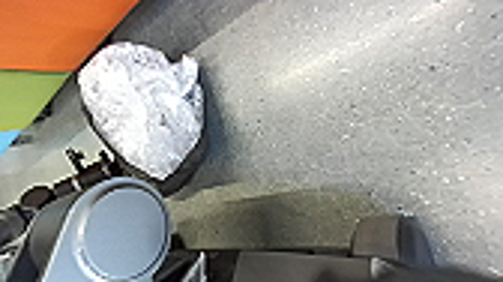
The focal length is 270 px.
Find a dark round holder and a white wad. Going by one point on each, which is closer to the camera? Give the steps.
Dark round holder: at (184, 175), depth ~ 59.0 cm
White wad: at (142, 112), depth ~ 50.8 cm
Comparison: 50.8 < 59.0
Answer: white wad
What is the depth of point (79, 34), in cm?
64.3
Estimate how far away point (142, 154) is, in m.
0.519
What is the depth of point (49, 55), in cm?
69.6
